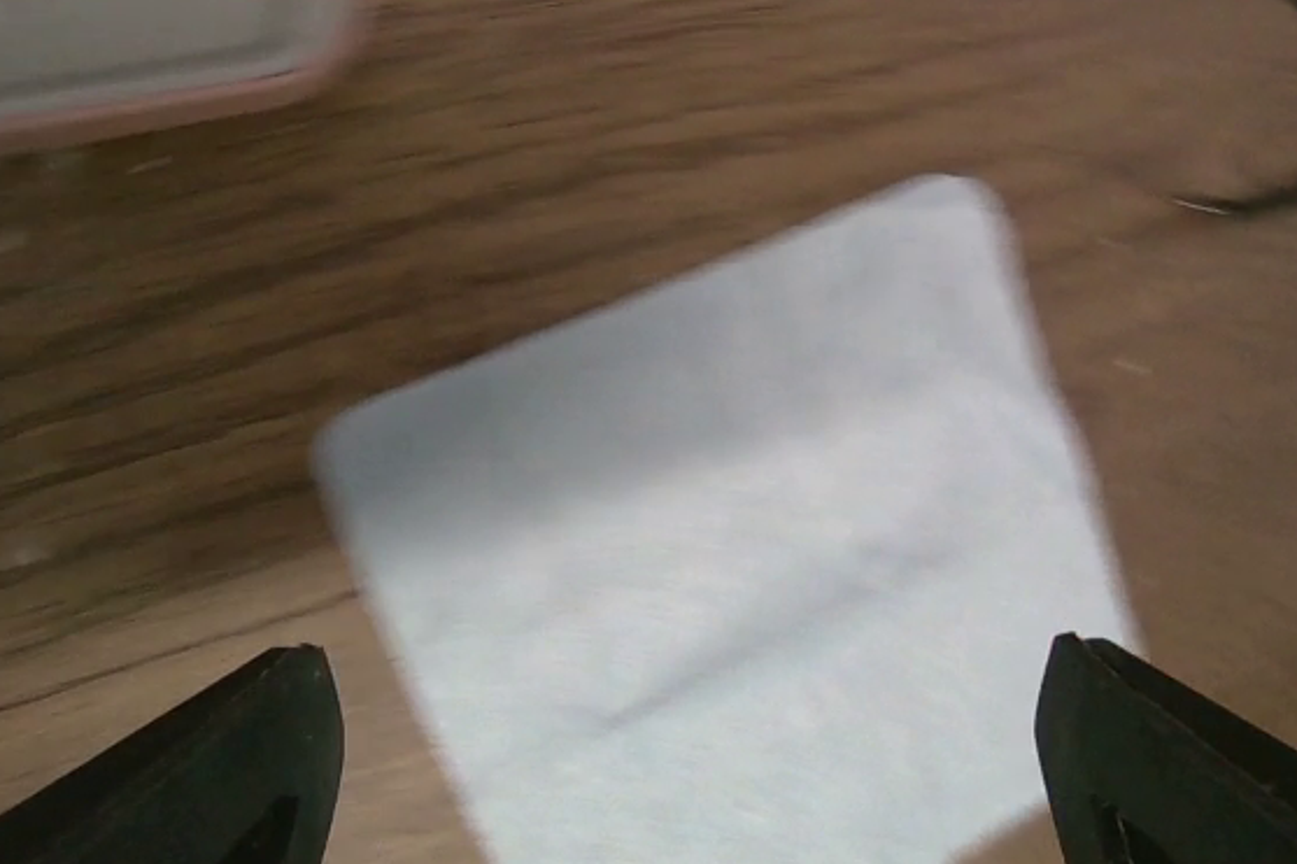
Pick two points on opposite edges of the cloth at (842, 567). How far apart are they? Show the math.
Physical size ~ 14.6 cm
Endpoints: (429, 735), (1085, 469)
Apparent size = sqrt((1085 - 429)**2 + (735 - 469)**2) = 708 px
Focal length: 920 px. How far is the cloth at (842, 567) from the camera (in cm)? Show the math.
Depth = focal length * physical size / apparent size = 920 * 14.6 / 708 = 19.0 cm
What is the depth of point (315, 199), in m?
0.151
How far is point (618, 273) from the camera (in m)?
0.167
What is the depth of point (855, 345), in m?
0.183
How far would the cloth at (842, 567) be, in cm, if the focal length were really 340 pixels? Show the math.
Depth = focal length * physical size / apparent size = 340 * 14.6 / 708 = 7.0 cm
